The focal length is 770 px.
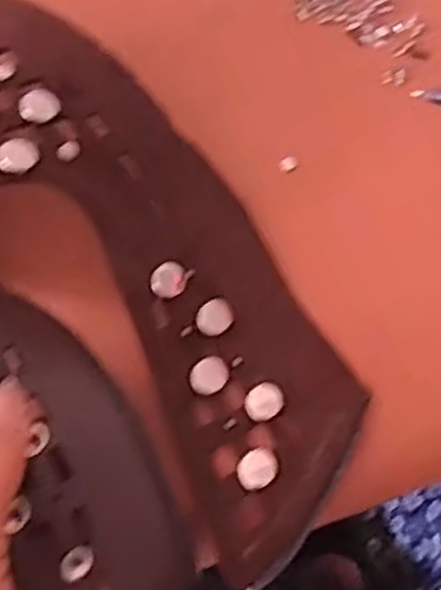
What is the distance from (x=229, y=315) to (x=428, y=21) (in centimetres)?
18.3

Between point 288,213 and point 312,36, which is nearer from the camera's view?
point 288,213

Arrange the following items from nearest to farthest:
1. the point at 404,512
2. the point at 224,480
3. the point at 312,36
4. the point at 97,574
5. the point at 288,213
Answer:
the point at 97,574 → the point at 224,480 → the point at 288,213 → the point at 312,36 → the point at 404,512

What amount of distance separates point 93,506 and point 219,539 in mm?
40

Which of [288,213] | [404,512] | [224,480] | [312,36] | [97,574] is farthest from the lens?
[404,512]

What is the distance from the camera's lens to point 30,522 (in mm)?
231

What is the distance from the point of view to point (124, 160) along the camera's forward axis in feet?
0.92

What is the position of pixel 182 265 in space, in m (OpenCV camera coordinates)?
(-0.013, -0.011, 0.278)

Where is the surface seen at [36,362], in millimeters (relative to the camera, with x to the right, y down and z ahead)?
(-57, 20, 252)

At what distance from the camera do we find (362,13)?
0.35 m

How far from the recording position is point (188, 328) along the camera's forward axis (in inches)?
10.74

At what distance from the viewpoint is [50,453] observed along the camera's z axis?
0.24m

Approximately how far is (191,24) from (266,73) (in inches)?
1.73

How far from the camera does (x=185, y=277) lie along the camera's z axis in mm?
275

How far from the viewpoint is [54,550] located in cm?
23.2

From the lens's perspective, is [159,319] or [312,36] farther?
[312,36]

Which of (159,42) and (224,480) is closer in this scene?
(224,480)

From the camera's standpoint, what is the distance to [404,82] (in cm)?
33.4

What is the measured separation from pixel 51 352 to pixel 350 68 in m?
0.18

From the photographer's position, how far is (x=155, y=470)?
247 millimetres

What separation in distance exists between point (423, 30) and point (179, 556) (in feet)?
0.82

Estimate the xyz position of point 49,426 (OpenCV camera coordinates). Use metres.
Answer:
(-0.050, 0.038, 0.241)

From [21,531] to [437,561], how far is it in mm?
310
